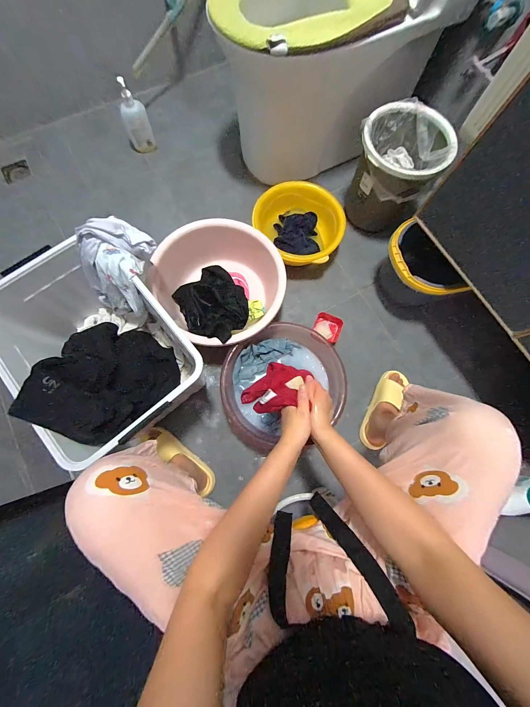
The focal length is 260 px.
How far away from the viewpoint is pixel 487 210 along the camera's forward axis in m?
0.557

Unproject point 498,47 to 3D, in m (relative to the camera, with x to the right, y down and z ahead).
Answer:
(0.629, -0.824, 0.691)

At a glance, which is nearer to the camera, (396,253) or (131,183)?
(396,253)

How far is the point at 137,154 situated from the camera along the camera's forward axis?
1.007 metres

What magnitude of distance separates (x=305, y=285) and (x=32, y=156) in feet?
3.705

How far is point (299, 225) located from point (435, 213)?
1.360ft

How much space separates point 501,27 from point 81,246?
1.204 meters

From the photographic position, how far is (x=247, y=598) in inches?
14.85

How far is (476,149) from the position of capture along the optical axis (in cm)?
51.9

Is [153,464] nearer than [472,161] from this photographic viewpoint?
Yes

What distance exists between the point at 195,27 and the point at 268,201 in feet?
2.577

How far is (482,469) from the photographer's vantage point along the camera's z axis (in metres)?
0.334

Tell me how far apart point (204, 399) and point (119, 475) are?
1.516ft

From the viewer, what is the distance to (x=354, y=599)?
1.172 ft

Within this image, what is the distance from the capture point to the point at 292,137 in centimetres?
95.7

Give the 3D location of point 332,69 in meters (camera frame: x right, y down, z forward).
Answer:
(0.211, -0.883, 0.798)

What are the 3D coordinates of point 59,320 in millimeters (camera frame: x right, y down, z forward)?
(-562, -90, 701)

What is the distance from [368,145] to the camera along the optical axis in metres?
0.707

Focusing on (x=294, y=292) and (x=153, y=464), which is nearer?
(x=153, y=464)

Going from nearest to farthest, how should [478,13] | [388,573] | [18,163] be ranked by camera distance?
[388,573] < [478,13] < [18,163]

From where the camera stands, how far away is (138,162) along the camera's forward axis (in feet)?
3.283

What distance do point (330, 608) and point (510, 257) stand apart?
742 mm

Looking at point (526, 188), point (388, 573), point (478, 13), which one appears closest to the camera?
point (388, 573)
